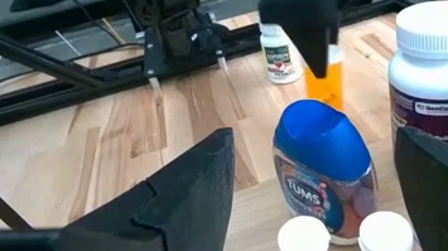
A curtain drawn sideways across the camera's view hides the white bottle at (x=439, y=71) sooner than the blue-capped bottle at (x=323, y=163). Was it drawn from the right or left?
Right.
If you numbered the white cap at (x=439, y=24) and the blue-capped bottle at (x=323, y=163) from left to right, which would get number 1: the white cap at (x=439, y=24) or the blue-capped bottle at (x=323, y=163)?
The blue-capped bottle.
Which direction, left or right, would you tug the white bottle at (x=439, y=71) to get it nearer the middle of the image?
Left.
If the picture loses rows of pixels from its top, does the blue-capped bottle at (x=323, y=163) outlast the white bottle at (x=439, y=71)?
Yes.
